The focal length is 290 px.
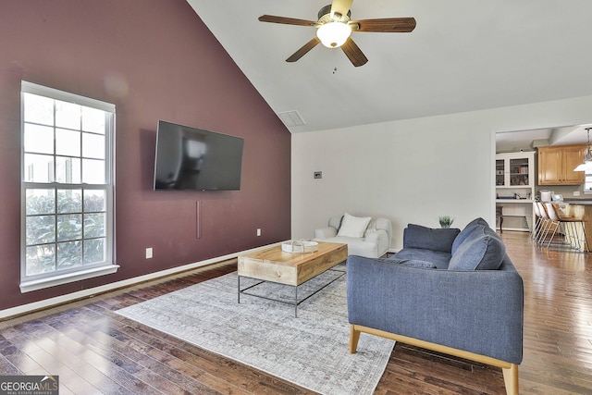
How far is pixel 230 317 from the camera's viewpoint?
101 inches

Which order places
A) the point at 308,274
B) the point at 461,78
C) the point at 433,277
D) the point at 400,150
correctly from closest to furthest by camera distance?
the point at 433,277
the point at 308,274
the point at 461,78
the point at 400,150

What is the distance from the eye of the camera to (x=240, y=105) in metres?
5.08

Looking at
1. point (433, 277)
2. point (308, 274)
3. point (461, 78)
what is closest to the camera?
point (433, 277)

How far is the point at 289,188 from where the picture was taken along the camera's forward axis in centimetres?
651

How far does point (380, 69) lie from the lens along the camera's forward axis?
4.28 metres

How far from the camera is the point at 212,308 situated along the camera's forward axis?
109 inches

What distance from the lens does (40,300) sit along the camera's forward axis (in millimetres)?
2752

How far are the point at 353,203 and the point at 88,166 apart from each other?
14.0ft

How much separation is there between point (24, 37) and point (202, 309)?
295 centimetres

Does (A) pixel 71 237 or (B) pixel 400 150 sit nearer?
(A) pixel 71 237

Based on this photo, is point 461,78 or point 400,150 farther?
point 400,150

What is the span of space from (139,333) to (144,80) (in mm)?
2925

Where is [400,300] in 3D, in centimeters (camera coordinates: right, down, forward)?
(63, 62, 176)

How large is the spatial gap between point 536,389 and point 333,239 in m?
3.04

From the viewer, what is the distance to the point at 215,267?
4.35 meters

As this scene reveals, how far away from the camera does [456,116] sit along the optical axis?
15.9 ft

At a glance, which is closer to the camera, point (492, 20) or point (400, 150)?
point (492, 20)

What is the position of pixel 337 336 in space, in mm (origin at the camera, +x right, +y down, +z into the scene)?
(312, 1053, 2211)

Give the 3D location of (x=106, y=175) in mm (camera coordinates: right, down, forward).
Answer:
(-2138, -251, 3293)

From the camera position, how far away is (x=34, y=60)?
106 inches

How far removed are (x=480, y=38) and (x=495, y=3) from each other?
447 millimetres

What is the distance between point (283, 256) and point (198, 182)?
1.87m
